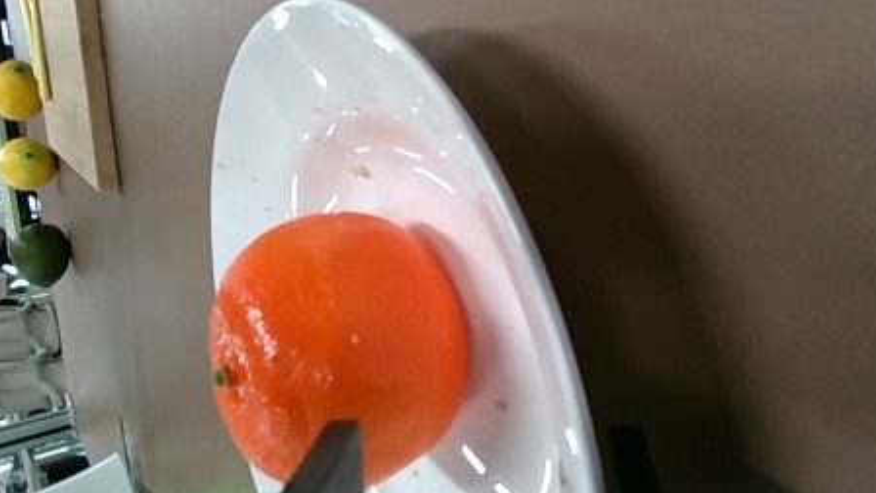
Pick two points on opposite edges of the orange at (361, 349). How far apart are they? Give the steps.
Actual span ≈ 6.5 cm
Edges: (210, 349), (466, 349)
Span in pixels = 466 - 210 = 256 px
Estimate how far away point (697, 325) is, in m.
0.152
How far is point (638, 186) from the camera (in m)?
0.159
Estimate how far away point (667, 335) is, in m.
0.159
